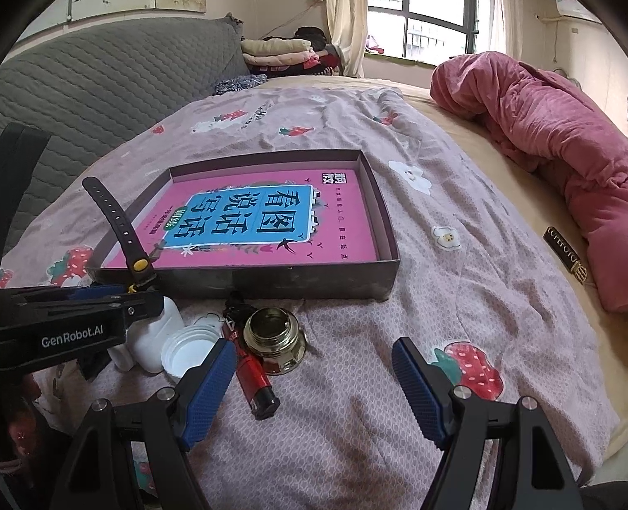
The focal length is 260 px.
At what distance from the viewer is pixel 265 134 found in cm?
46.9

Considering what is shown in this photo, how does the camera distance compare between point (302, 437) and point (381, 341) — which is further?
point (381, 341)

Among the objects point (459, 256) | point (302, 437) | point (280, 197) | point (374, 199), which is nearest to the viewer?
point (302, 437)

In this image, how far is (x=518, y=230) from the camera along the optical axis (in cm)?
25.0

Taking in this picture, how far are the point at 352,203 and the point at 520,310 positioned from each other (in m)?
0.207

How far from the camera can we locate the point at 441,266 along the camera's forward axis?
0.223m

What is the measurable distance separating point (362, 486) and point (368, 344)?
0.098m

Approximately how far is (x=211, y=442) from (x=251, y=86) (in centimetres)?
155.7

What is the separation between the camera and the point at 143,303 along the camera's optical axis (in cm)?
13.3

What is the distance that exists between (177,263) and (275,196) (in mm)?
140

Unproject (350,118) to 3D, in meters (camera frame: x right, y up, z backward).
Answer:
(0.088, 0.333, -0.551)

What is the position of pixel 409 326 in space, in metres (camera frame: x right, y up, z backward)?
(0.069, -0.051, -0.169)

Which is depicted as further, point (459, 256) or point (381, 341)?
point (459, 256)

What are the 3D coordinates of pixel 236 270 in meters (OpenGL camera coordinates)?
(-0.055, -0.011, -0.175)

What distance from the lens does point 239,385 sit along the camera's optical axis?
149mm

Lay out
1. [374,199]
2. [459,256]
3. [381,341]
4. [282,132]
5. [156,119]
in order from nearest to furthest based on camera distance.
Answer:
1. [381,341]
2. [459,256]
3. [374,199]
4. [282,132]
5. [156,119]

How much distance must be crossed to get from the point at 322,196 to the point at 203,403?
25.9 centimetres

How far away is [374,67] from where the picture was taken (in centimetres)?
211.7

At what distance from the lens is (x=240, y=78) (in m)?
1.242

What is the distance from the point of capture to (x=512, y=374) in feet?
0.445

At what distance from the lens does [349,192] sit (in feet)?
0.976

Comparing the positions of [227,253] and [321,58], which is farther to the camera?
[321,58]

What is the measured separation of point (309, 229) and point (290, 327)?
11.7 centimetres
